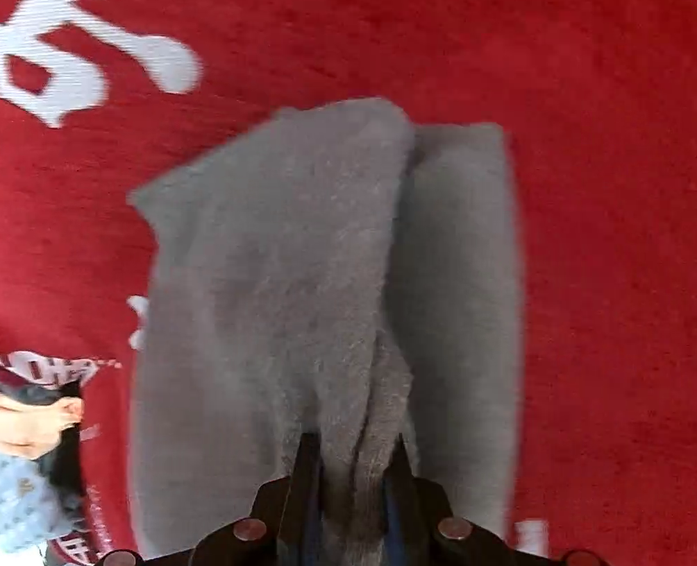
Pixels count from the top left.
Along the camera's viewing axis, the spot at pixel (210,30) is 5.4 inches out.
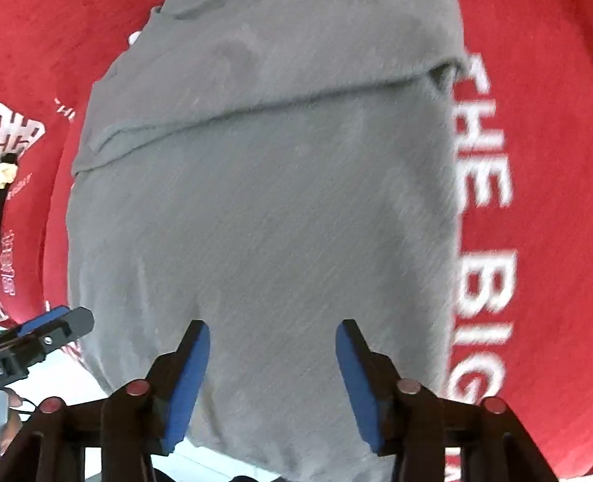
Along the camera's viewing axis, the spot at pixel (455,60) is 5.7 inches out.
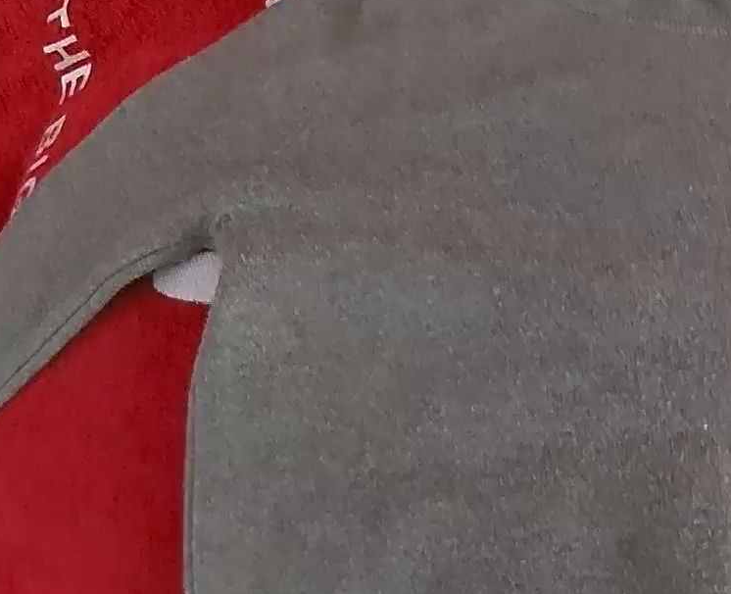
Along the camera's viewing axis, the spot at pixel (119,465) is 9.7 inches out.
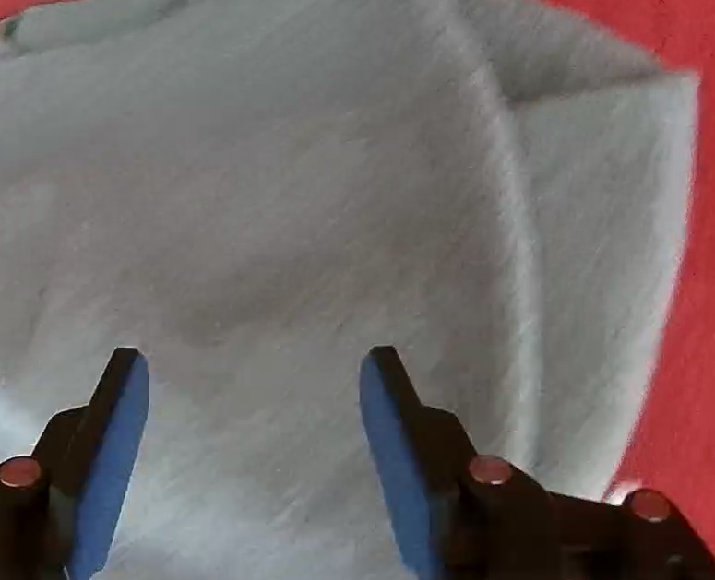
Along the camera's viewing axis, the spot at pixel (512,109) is 7.1 inches out.
